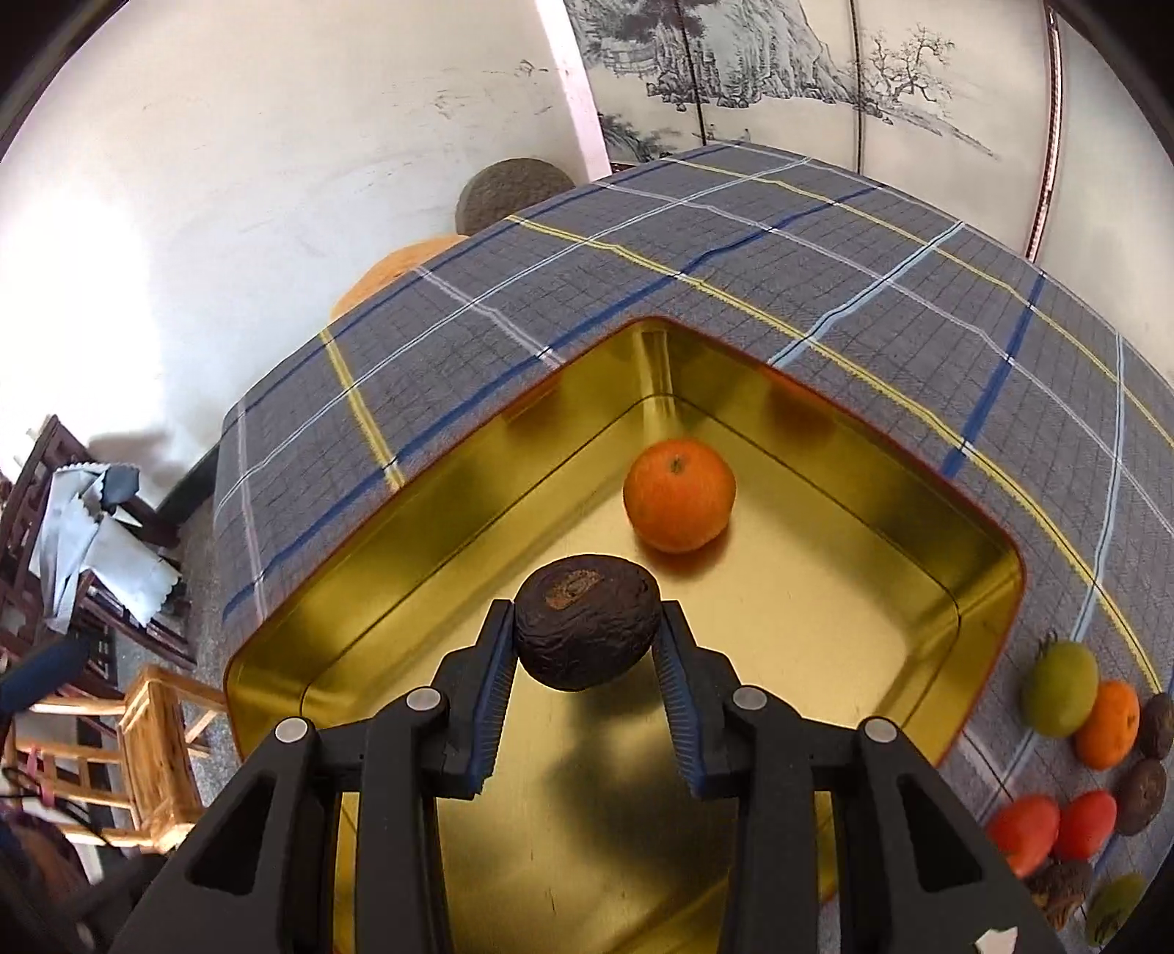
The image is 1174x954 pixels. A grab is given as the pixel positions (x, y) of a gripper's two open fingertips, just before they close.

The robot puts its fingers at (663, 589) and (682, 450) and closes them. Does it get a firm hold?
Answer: Yes

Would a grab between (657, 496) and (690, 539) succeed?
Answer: No

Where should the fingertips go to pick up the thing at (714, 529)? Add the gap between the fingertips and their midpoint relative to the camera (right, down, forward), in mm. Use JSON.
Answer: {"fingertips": [[599, 520], [760, 506]], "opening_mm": 62, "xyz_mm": [36, 6, 168]}

